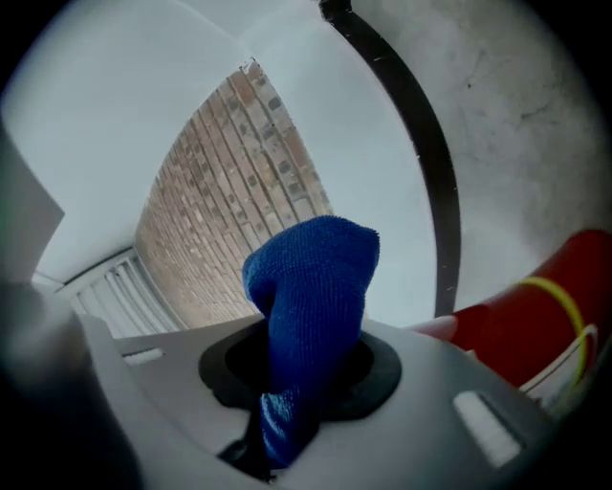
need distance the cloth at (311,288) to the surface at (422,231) 39.4 cm
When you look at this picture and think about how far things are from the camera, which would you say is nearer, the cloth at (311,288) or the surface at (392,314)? the cloth at (311,288)
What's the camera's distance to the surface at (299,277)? 6.5 cm
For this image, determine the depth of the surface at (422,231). 31.0 cm
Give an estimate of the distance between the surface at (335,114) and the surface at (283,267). 37.6 cm
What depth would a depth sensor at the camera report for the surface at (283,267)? 6.9 cm
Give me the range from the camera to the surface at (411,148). 24.5 cm
